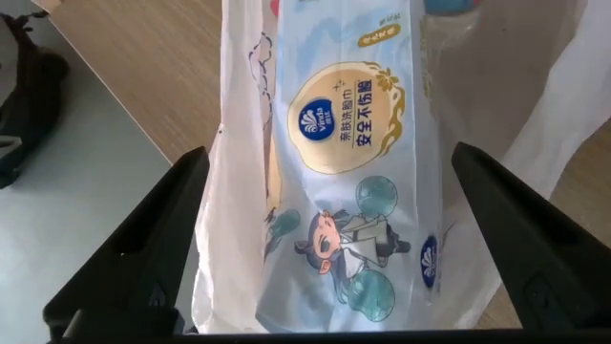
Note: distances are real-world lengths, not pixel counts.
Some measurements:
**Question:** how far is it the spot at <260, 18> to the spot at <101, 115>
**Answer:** Around 109.2 cm.

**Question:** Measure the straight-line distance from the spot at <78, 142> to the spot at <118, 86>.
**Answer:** My estimate is 98.9 cm.

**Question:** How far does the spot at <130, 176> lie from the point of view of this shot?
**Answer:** It's roughly 100.1 cm from the lens.

